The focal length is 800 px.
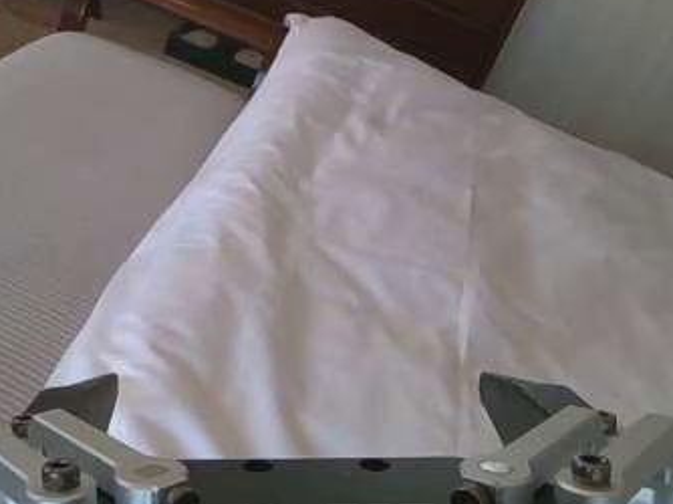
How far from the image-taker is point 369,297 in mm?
840

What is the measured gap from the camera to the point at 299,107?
3.999ft

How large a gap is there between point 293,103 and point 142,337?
2.149 feet

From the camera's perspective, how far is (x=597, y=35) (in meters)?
3.469

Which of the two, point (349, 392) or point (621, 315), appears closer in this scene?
point (349, 392)

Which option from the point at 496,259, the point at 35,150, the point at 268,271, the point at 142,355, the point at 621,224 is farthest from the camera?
the point at 621,224

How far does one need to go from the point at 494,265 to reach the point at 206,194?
0.361 metres

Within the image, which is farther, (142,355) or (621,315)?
(621,315)

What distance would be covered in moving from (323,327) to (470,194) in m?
0.446

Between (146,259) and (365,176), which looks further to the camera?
(365,176)

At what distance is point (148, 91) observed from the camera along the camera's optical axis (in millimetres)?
1475

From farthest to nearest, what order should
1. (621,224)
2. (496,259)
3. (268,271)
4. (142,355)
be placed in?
(621,224) → (496,259) → (268,271) → (142,355)

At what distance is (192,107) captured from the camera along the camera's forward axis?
1.493m

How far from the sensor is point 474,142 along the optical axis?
133.7 centimetres

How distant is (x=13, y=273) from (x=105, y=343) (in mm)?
302

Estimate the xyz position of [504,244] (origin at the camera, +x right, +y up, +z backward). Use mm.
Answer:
(215, 11, -1054)

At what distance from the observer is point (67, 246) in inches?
39.09

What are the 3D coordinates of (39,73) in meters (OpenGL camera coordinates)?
(-0.530, 0.318, -1.359)

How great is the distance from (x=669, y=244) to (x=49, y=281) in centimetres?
93.5

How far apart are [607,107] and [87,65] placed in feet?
8.945

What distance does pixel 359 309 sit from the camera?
0.815 meters

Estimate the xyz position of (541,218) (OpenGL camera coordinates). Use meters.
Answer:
(0.292, 0.050, -1.179)

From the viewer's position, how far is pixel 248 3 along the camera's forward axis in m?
3.126
